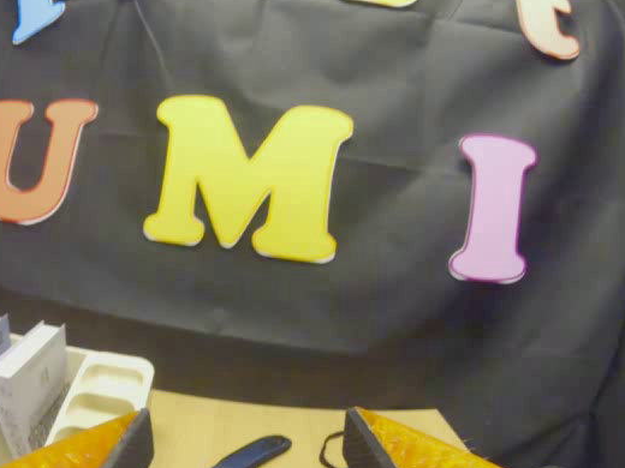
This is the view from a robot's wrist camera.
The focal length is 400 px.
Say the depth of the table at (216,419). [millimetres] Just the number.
678

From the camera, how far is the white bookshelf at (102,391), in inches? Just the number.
17.1

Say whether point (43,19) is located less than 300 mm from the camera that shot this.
no

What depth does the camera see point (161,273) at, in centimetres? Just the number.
69.1

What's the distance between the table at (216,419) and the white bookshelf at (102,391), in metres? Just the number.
0.315

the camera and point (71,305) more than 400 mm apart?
yes

